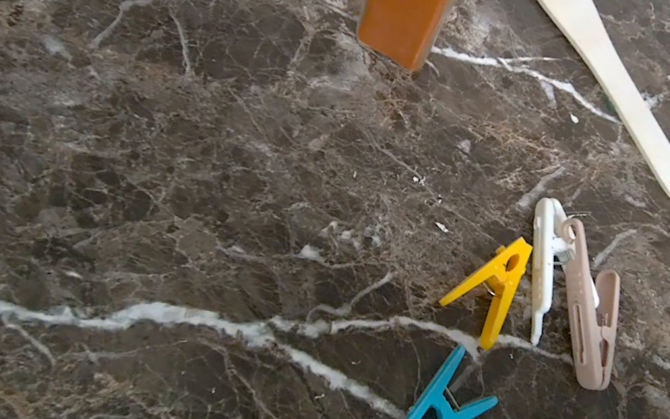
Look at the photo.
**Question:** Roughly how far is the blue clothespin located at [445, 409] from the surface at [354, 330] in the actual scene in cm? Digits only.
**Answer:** 5.2

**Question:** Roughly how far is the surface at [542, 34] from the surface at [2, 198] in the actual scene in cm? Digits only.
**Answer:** 30.6

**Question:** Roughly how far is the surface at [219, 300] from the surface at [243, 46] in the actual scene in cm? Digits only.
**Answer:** 12.6

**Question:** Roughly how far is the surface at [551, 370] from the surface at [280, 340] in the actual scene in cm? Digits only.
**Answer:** 13.5

